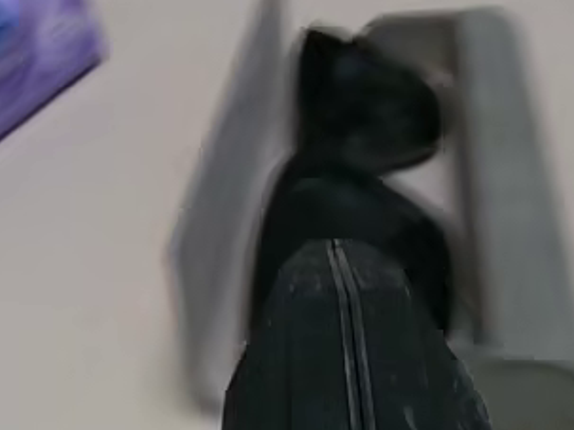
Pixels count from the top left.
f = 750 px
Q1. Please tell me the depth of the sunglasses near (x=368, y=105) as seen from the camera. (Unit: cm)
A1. about 23.7 cm

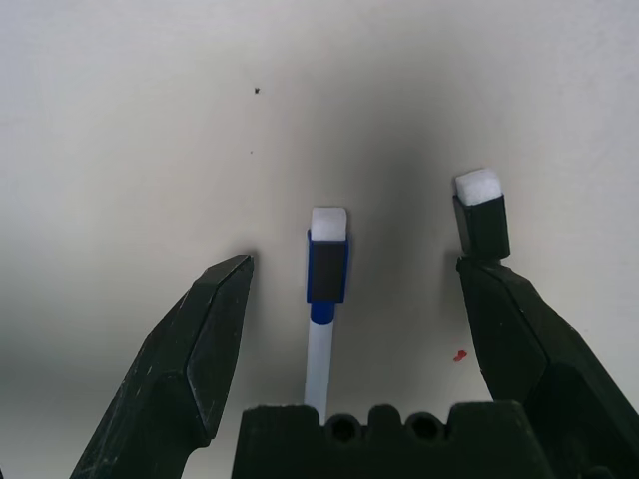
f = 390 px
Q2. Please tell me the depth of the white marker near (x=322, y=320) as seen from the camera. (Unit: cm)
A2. about 13.8 cm

